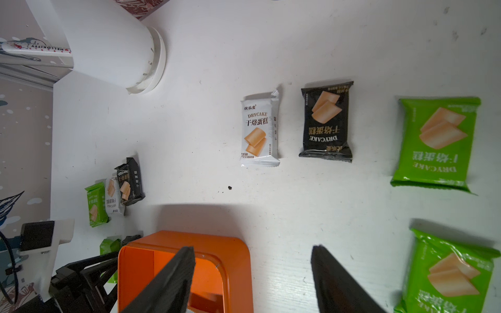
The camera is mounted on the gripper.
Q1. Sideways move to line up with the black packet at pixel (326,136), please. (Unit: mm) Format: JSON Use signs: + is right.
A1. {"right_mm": 78}

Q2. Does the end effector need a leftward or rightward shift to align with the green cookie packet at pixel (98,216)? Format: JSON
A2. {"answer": "left"}

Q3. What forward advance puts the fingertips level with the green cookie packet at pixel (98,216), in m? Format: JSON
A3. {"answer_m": 0.202}

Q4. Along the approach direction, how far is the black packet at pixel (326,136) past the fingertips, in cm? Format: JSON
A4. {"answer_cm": 11.3}

